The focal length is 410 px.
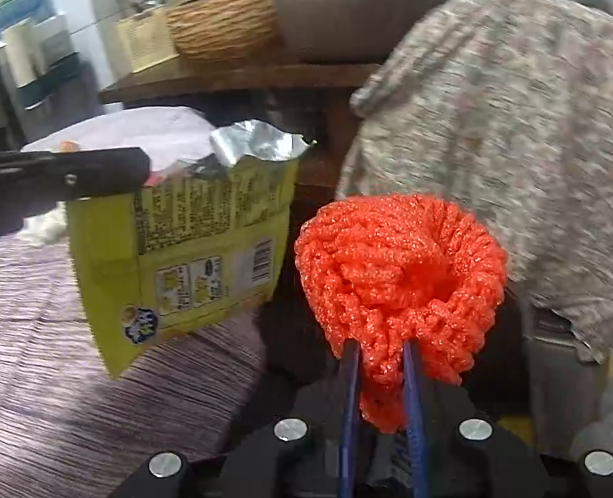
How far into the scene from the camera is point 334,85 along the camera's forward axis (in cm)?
60.8

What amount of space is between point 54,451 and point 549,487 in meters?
0.263

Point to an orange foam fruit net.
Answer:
(403, 277)

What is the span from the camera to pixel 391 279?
0.116 meters

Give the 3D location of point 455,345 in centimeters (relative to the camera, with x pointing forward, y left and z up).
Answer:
(11.3, -4.3, -2.9)

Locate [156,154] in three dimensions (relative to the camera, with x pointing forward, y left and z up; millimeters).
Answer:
(457, 181, 110)

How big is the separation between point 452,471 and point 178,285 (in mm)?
150

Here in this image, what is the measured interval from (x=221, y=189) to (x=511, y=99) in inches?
18.51

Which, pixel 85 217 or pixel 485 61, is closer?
pixel 85 217

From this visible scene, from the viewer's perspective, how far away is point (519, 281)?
0.630 metres

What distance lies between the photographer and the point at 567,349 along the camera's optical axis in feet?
2.569

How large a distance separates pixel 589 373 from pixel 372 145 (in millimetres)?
692

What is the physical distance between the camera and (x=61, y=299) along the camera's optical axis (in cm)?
30.3

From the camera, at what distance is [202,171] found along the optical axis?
0.172 meters

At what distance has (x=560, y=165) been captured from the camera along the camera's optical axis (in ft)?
1.607

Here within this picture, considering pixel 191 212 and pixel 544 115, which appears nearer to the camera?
pixel 191 212

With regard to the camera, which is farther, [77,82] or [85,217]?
[77,82]

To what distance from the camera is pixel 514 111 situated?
49.2 cm
